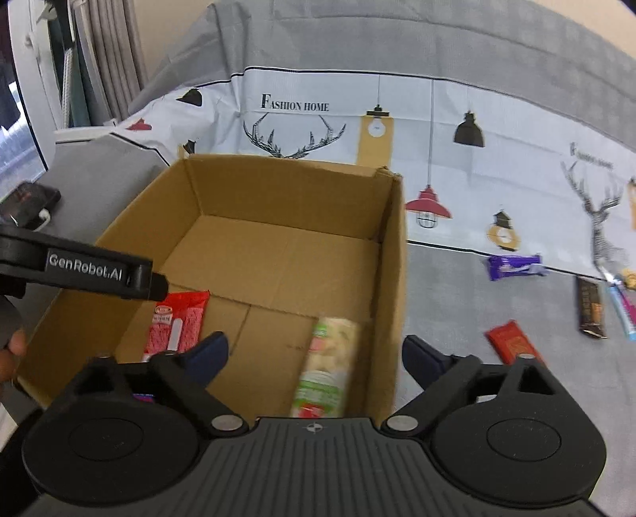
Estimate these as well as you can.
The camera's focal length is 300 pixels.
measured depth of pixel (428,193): 45.0 centimetres
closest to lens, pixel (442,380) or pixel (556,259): Pixel (442,380)
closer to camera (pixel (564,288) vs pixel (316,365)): Pixel (316,365)
